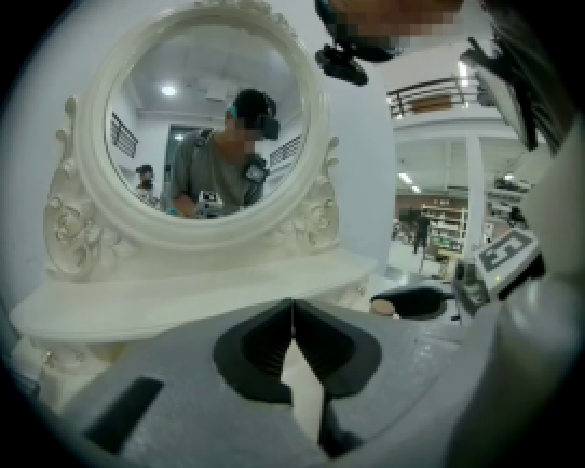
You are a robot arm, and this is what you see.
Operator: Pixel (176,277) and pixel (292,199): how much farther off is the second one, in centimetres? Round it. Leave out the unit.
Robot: 9
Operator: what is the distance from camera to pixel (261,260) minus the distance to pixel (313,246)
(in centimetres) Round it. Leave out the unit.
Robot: -7
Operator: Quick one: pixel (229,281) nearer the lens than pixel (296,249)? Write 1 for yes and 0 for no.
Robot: 1
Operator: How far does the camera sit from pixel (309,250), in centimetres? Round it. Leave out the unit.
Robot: 34
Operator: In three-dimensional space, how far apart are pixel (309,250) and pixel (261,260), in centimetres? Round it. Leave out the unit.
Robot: 12
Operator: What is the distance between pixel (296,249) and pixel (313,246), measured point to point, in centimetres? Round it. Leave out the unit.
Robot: 5
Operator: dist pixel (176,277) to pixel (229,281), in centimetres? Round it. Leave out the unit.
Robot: 10
